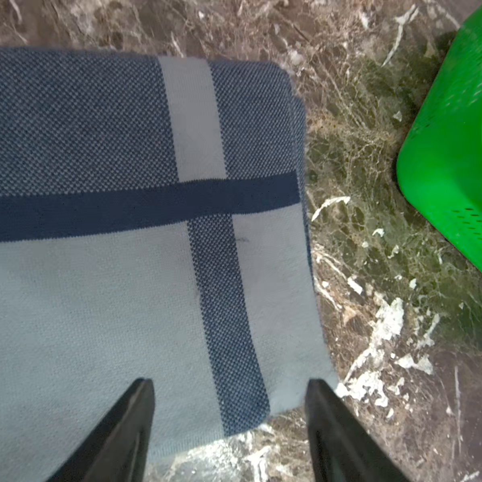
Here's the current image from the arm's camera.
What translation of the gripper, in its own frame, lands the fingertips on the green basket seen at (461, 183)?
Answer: The green basket is 6.2 in to the right, 1.5 in up and 4.6 in forward.
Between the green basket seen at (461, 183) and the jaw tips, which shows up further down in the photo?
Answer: In the photo, the jaw tips appear further down.
